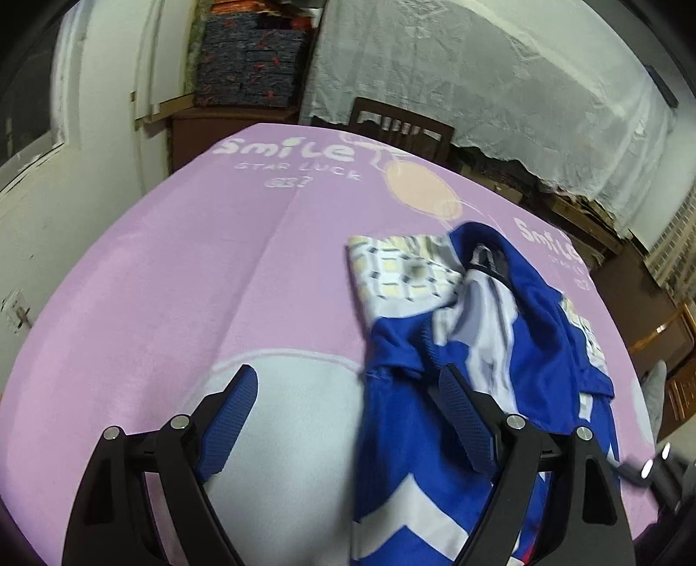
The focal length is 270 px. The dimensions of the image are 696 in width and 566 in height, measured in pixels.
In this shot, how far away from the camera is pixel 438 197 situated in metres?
0.43

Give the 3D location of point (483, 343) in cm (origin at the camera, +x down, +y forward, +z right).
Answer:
(3.6, 18.2, 10.1)

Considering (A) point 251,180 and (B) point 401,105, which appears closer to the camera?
(A) point 251,180

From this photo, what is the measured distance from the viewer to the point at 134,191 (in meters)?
0.85

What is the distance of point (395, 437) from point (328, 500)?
5.8cm

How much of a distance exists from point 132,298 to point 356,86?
991 millimetres

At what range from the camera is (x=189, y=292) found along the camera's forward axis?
0.19m

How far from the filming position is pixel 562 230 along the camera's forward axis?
103.2cm

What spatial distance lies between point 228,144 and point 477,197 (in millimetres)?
508

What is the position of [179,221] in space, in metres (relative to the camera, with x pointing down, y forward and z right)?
(-0.081, 0.243, -0.186)

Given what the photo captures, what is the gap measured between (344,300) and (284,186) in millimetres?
206

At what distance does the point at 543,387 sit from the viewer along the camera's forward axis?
6.90 inches

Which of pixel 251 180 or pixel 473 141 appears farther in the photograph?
pixel 473 141

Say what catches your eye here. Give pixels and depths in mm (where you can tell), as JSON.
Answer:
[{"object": "white lace sheet", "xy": [500, 73]}, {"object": "jacket", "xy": [486, 330], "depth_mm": 186}, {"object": "bench", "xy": [173, 283], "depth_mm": 189}, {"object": "wooden chair", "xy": [400, 126], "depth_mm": 794}, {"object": "pink cloth", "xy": [270, 243], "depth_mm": 250}, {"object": "pale wall", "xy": [108, 87]}]

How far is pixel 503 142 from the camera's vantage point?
2.813 ft

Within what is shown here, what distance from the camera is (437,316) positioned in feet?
0.67

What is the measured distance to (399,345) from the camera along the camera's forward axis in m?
0.19

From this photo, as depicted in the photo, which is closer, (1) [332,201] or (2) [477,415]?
(2) [477,415]
